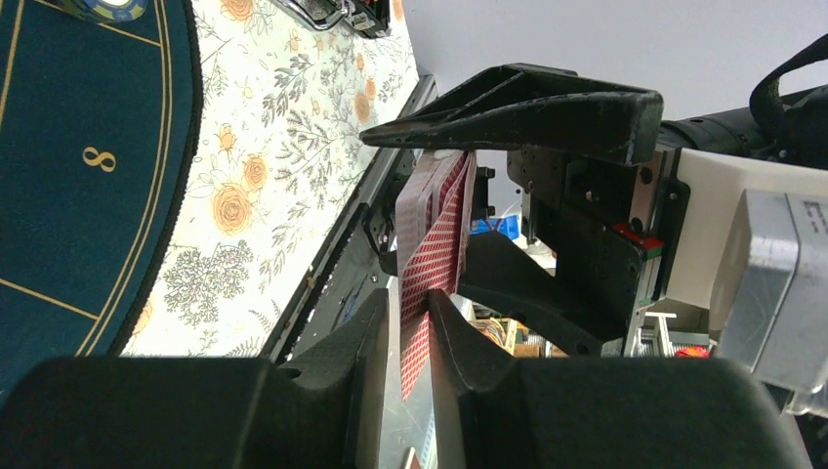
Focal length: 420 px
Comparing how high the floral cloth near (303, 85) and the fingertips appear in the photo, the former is higher.
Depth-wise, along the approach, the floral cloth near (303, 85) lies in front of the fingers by 30.0 centimeters.
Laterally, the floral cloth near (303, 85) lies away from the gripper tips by 11.0 centimeters to the left.
